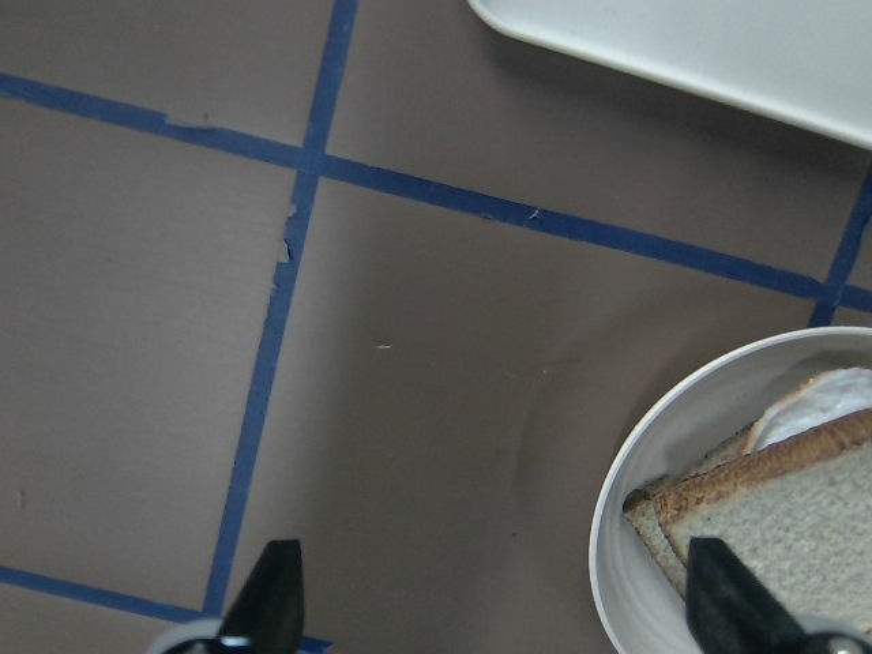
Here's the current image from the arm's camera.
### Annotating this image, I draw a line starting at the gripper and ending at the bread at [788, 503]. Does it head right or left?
Right

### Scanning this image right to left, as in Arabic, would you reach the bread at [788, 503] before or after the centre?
Before

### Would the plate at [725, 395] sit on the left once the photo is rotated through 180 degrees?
Yes

